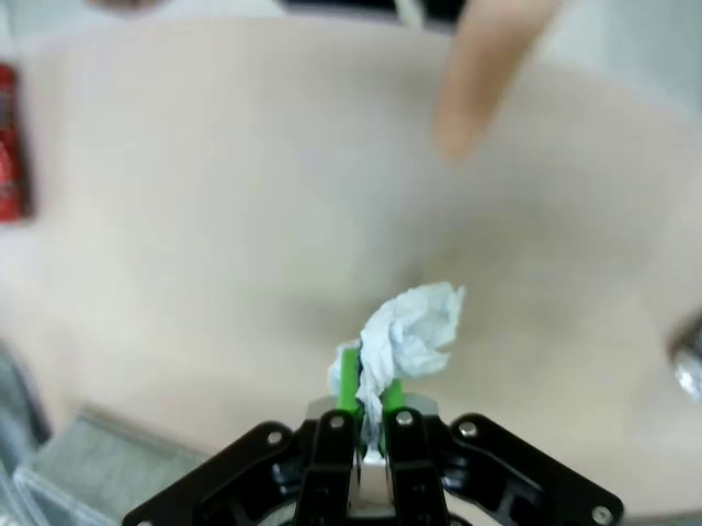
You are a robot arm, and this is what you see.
Which is the more faraway one, the tabletop at [219, 219] or the crumpled white paper ball at [415, 327]?
tabletop
Say the depth of the surface at [281, 336]. (Unit: centimetres) Digits only.
21.0
So which is further, the surface at [127, 105] or the surface at [581, 488]?
surface at [127, 105]
Is the surface at [135, 70] further back in the scene than the surface at [523, 75]?
Yep
What's the distance from my viewpoint to the surface at [192, 481], in centimetres? Digits only.
8.5
Find the depth of the surface at [428, 132]. (Unit: centimetres) Digits only.
16.6
